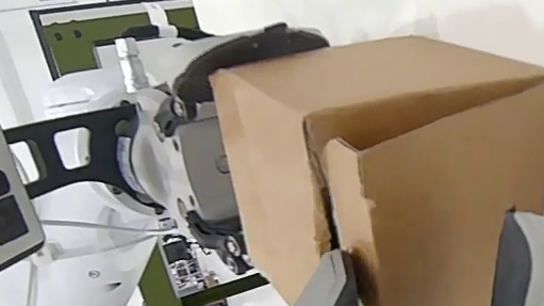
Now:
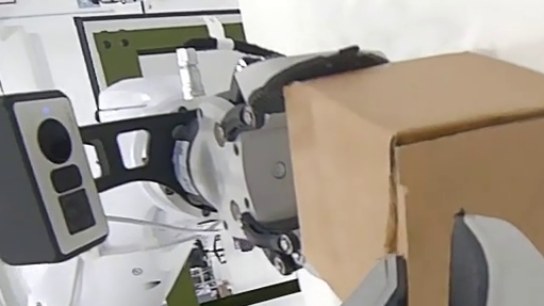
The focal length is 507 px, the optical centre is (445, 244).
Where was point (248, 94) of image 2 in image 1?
[172, 83]
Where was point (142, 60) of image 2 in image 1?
[99, 51]
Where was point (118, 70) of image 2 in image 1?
[67, 64]
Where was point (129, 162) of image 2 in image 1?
[70, 162]
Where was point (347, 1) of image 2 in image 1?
out of view
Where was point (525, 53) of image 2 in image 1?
[464, 24]
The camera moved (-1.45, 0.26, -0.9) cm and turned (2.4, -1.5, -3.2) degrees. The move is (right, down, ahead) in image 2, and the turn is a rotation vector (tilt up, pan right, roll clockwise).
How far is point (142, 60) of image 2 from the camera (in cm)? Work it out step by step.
Match in image 1: (99, 51)
Lens distortion: too large to triangulate
Estimated depth ~ 74.2 cm
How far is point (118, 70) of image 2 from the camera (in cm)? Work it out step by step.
Match in image 1: (67, 64)
Lens distortion: too large to triangulate
Estimated depth ~ 72.6 cm
